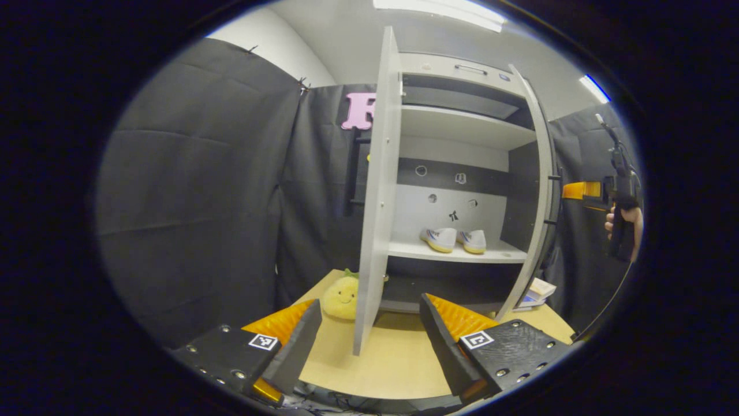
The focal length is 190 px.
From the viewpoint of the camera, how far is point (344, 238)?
3.715 ft

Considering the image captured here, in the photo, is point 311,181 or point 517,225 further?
point 311,181

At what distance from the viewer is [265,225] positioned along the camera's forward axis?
0.989 meters

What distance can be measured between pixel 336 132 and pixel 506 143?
0.962 meters

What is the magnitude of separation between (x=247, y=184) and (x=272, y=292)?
83.0 cm

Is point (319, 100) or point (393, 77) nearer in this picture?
point (393, 77)

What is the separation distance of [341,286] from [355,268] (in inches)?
18.88

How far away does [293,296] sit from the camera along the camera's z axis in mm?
1232

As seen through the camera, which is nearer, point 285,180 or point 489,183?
point 489,183

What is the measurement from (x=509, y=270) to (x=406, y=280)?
0.475 metres

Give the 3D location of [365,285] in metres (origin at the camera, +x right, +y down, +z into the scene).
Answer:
(-0.005, 0.122, 0.244)

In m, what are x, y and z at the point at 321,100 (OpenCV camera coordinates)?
(-0.338, -0.896, 1.074)

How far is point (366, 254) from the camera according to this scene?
23.7 cm

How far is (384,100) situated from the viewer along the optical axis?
0.687 ft

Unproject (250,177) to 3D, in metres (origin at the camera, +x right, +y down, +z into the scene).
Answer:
(-0.636, -0.203, 0.833)

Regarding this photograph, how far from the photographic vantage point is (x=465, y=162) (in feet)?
2.163

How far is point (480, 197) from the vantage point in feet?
2.189

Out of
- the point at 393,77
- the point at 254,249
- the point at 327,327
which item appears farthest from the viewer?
the point at 254,249

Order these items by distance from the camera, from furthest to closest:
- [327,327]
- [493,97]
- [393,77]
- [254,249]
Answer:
[254,249] → [327,327] → [493,97] → [393,77]

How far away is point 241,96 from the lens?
1.923 feet

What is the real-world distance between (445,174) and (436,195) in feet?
0.347

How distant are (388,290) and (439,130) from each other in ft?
2.412

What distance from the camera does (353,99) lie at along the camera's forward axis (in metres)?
1.056
